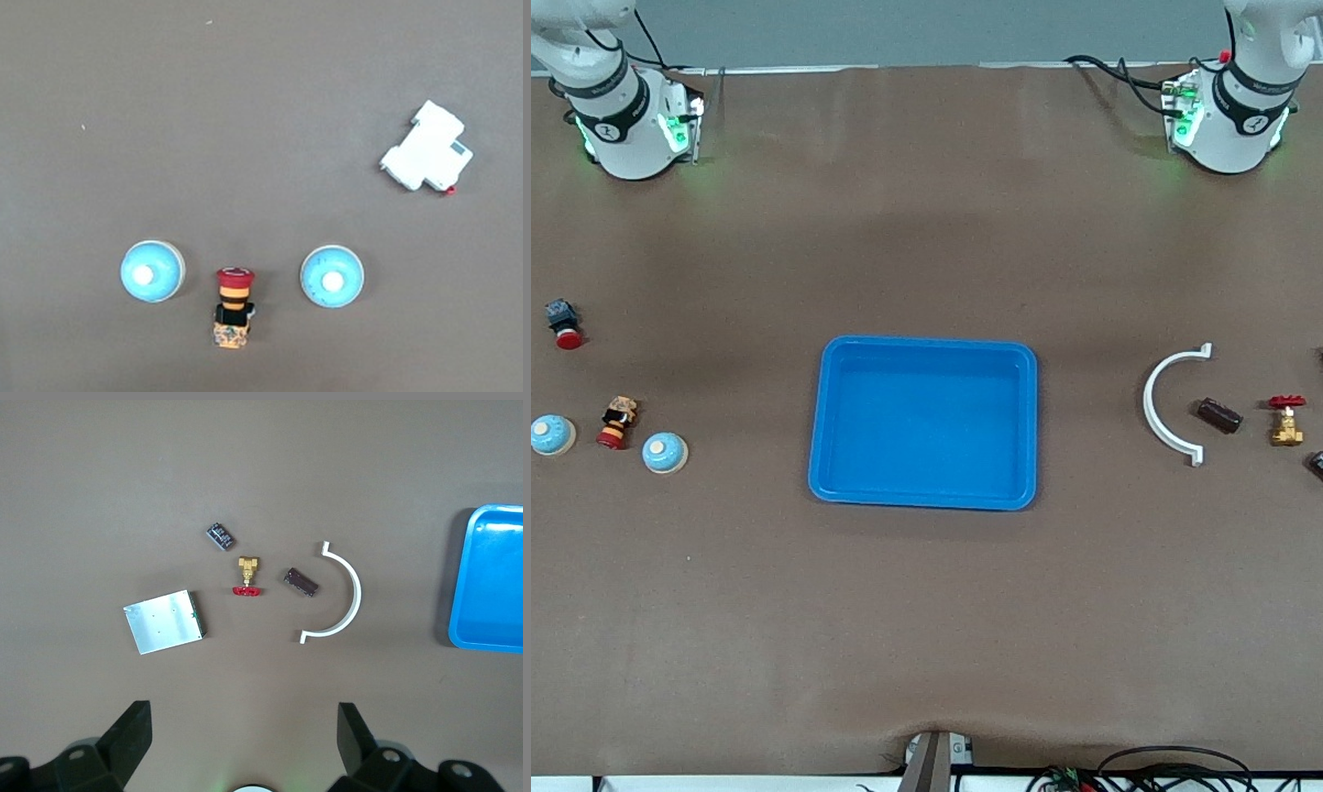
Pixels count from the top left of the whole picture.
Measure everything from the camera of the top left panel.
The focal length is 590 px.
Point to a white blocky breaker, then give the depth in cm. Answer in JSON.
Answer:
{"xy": [428, 147], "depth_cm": 55.0}

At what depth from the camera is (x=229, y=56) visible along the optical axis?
607 millimetres

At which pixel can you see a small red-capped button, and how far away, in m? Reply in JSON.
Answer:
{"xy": [232, 303], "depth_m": 0.582}

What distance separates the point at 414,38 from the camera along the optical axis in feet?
1.919

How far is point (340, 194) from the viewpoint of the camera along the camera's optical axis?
1.951 feet

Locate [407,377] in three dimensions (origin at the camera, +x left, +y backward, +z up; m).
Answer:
(-0.151, -0.585, -0.189)

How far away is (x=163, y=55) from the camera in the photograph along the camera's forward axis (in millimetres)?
615

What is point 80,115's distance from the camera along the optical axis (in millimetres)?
626

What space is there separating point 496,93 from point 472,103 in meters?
0.026

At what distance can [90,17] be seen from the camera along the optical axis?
0.624 meters

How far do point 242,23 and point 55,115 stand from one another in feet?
0.700

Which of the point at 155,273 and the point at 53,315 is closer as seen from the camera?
the point at 155,273

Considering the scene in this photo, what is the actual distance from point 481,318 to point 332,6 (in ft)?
1.141

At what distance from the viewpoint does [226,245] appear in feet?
1.997

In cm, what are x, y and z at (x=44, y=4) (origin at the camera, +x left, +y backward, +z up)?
(21.8, -63.0, 19.2)

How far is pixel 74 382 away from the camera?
2.059ft

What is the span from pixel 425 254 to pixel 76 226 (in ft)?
1.188

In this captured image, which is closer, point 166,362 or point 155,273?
point 155,273
